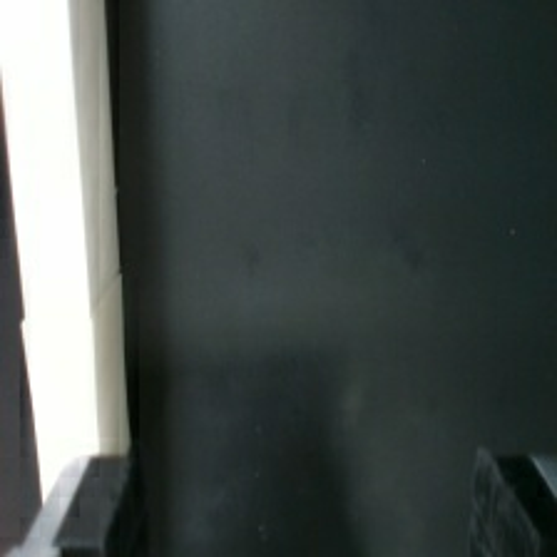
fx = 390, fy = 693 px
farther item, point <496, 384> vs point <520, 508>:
point <496, 384>
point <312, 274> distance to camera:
15.9 centimeters
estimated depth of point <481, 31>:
14.8 centimeters
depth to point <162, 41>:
14.1 centimeters
